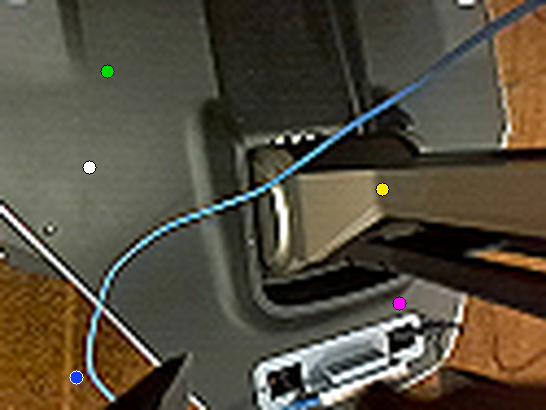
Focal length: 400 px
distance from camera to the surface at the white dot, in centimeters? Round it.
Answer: Roughly 37 cm
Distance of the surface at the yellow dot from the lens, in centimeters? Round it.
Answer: Roughly 26 cm
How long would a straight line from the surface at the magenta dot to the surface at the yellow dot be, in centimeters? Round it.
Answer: Roughly 29 cm
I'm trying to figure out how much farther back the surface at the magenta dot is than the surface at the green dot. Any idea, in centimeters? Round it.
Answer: Roughly 13 cm
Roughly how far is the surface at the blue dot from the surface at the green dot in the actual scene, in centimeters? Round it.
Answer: Roughly 53 cm
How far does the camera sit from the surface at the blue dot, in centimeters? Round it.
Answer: Roughly 65 cm
